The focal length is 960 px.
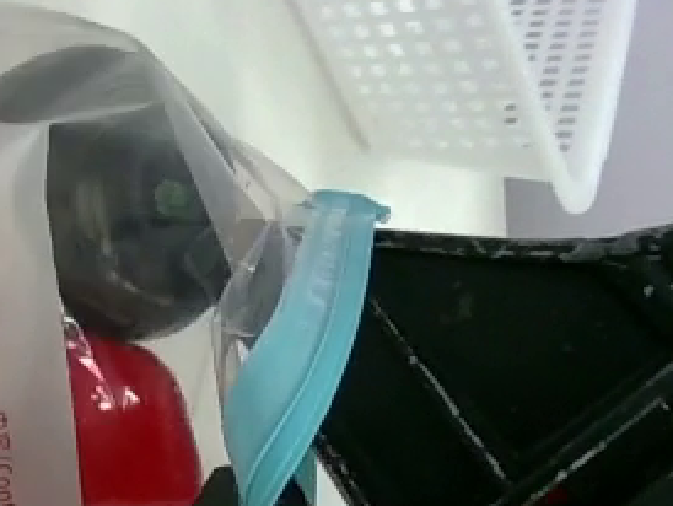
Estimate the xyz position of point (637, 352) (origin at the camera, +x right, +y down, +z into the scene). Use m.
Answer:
(0.051, 0.017, 0.167)

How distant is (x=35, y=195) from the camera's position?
157mm

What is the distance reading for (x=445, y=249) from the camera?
176mm

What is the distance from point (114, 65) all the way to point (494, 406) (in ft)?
0.323

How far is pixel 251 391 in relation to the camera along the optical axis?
12.7cm

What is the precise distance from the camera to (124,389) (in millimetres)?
169

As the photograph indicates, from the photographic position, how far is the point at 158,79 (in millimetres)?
191

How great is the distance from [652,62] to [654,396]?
0.557 m

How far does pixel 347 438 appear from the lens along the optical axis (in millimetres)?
172

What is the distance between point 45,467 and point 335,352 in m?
0.054

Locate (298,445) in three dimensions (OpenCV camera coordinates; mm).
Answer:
(-5, 25, 123)

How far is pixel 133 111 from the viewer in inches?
7.22

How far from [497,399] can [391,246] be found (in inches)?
1.31

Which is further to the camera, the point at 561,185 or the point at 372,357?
the point at 561,185

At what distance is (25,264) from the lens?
0.150 m

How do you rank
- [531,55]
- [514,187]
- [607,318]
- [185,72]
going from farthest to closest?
1. [514,187]
2. [531,55]
3. [185,72]
4. [607,318]

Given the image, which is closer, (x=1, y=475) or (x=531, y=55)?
(x=1, y=475)
